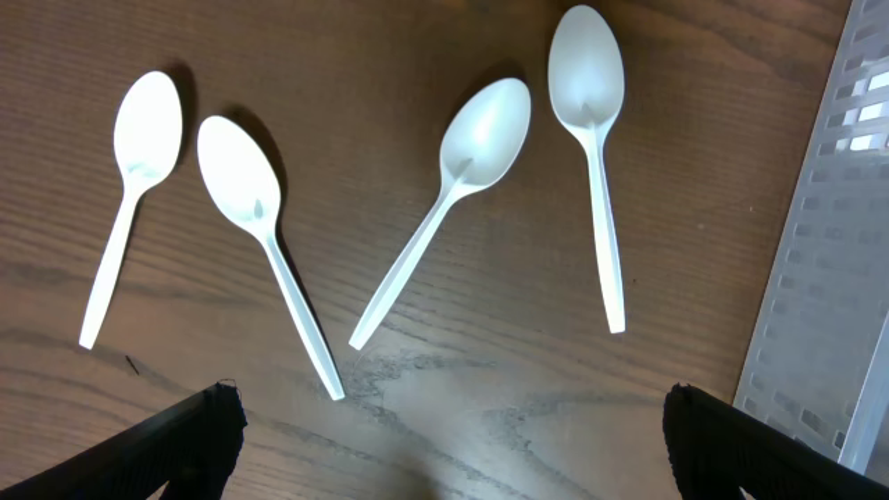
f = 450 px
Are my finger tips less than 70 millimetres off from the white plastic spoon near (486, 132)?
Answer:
no
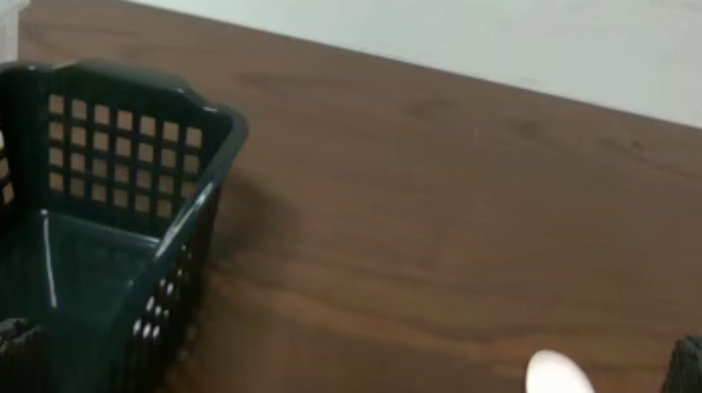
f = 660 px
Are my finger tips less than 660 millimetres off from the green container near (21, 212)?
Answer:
yes
